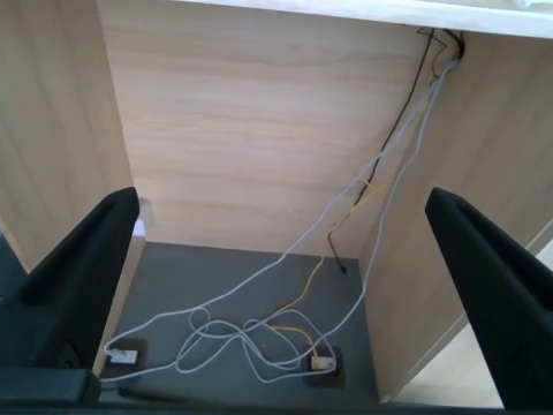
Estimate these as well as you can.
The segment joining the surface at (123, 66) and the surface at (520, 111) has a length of 75.6cm.
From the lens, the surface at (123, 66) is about 84.7cm away.
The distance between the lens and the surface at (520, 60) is 63.2cm.
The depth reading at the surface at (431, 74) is 84.7cm.
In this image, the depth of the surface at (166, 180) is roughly 107.3cm.
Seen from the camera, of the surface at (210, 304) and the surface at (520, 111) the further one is the surface at (210, 304).
